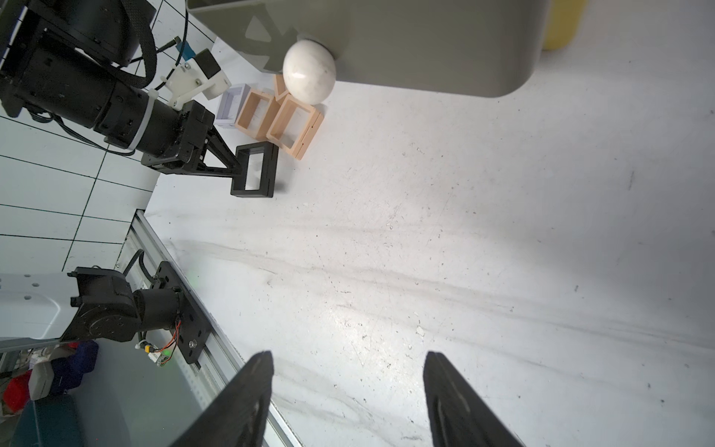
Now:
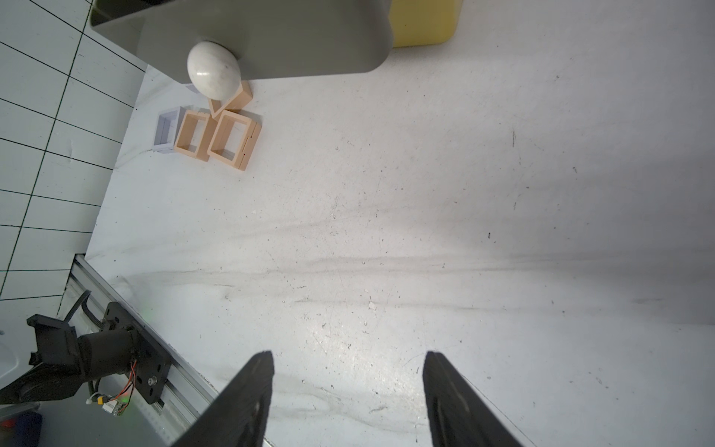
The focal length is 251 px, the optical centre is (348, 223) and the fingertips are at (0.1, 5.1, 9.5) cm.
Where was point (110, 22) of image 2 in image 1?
[208, 8]
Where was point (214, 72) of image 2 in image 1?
[312, 77]
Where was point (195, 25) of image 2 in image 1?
[300, 22]
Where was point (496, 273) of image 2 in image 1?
[578, 333]
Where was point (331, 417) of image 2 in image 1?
[360, 430]
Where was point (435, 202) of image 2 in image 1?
[513, 236]
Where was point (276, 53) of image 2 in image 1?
[384, 62]
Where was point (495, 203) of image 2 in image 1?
[591, 253]
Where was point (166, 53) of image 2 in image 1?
[261, 47]
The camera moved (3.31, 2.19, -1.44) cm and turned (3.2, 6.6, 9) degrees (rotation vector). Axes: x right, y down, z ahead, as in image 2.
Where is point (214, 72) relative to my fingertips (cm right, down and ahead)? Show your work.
In image 1: (312, 77)
Lens distortion: small
With the camera's turn undone = (312, 77) rotated by (-3.2, -6.6, -9) degrees = (262, 101)
Shift in x = 262 - 214 = 48 px
Pixels from centre = 262 - 348 = -86 px
Depth = (focal length × move right - pixels from centre × move ahead) / shift = (251 × 3.31 - (-86) × (-1.44)) / 48 = (830.81 - 123.84) / 48 = 706.97 / 48 = 14.7 cm
Right of the camera ≈ -7.9 cm
Down from the camera ≈ -8.3 cm
From the fingertips = (right, down, depth) - fingertips = (-7.9, -8.3, 14.7) - (0.1, 5.1, 9.5) = (-8.0, -13.4, 5.2) cm
If I closed now, would that point be between the fingertips? no
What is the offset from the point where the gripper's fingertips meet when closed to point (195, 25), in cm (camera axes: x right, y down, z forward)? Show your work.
In image 1: (300, 22)
Lens distortion: small
With the camera's turn undone = (300, 22) rotated by (-3.2, -6.6, -9) degrees = (242, 49)
Shift in x = 242 - 195 = 47 px
Pixels from centre = 242 - 348 = -106 px
Depth = (focal length × move right - pixels from centre × move ahead) / shift = (251 × 3.31 - (-106) × (-1.44)) / 47 = (830.81 - 152.64) / 47 = 678.17 / 47 = 14.4 cm
Right of the camera ≈ -8.8 cm
Down from the camera ≈ -10.6 cm
From the fingertips = (right, down, depth) - fingertips = (-8.8, -10.6, 14.4) - (0.1, 5.1, 9.5) = (-8.9, -15.7, 4.9) cm
If I closed now, would that point be between the fingertips? no
